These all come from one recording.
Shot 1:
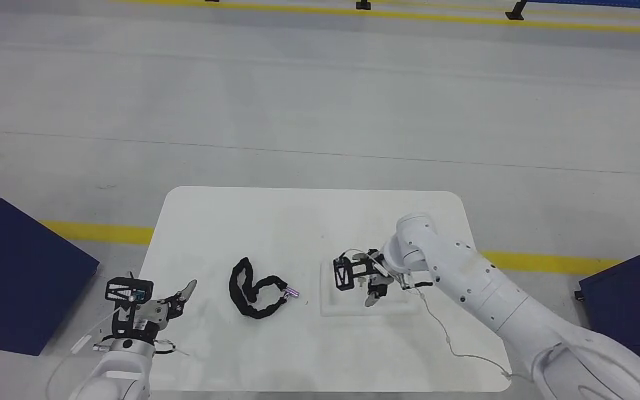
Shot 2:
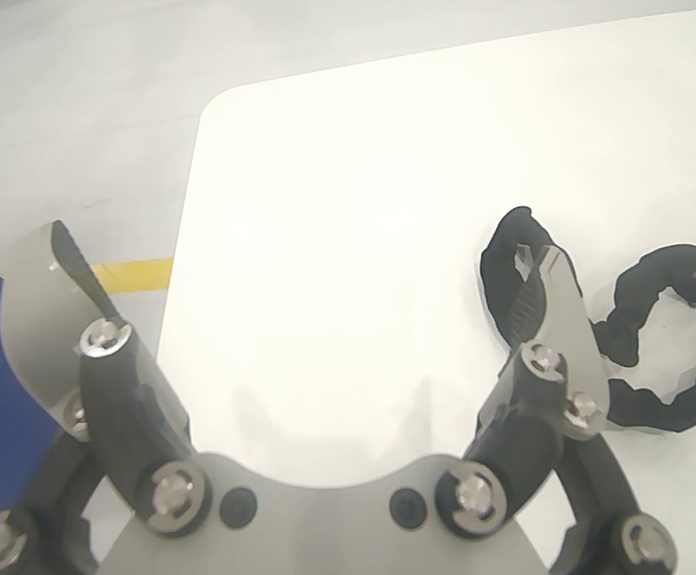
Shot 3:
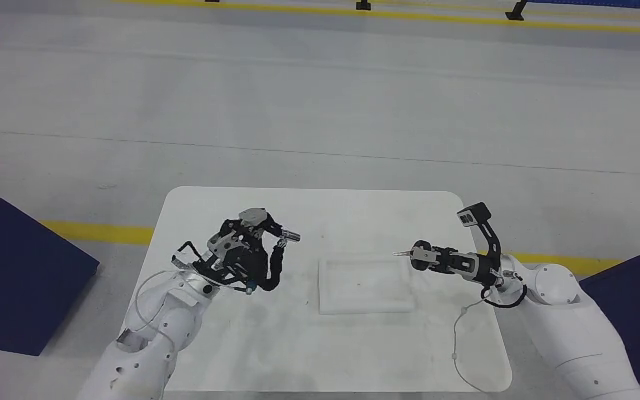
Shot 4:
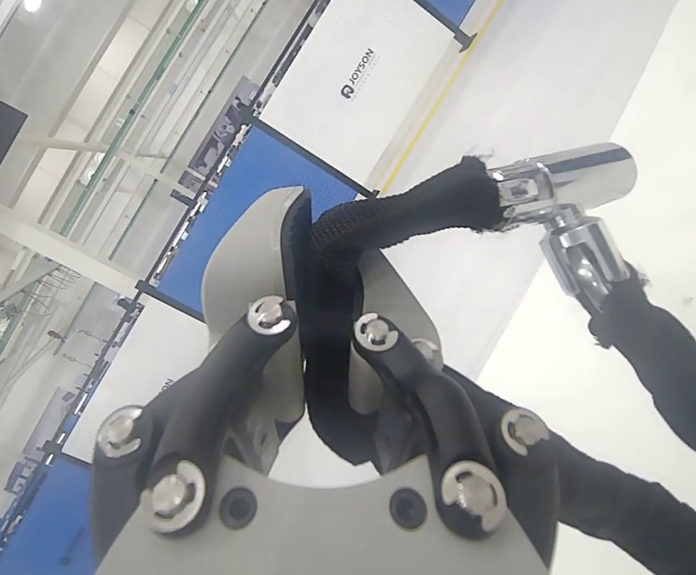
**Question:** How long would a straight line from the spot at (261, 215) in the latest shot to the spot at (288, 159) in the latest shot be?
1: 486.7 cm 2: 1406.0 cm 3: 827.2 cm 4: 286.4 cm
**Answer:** 4

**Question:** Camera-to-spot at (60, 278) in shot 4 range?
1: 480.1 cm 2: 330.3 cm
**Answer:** 1

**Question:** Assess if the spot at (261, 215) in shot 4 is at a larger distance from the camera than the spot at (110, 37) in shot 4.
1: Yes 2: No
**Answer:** 2

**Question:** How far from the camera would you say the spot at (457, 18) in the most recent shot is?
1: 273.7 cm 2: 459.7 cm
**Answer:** 1

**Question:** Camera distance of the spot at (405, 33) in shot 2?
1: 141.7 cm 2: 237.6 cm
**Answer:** 1

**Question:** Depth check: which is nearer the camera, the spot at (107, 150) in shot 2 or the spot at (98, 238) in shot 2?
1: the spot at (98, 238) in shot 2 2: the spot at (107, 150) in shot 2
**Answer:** 1

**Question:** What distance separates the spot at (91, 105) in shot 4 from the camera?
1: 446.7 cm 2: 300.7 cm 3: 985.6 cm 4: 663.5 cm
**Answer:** 1

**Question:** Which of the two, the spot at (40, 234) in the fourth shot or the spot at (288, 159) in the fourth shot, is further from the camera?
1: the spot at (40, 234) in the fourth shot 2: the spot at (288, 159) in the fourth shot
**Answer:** 1

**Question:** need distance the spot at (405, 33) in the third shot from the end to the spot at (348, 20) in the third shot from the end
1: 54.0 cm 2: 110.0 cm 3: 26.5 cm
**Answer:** 3

